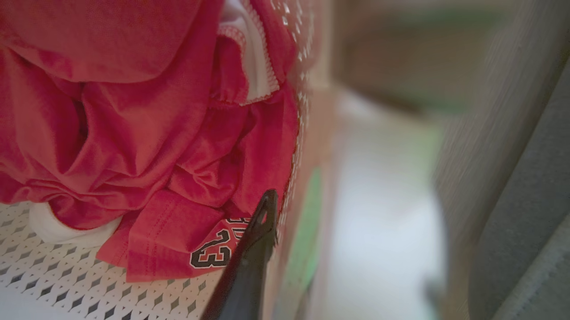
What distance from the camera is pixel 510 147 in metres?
0.189

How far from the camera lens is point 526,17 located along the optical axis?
6.41 inches

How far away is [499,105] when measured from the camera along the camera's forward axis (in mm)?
183

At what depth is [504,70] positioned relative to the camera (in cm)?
17.6

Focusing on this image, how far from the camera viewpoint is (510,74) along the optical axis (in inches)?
6.91

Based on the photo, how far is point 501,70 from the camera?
177 mm
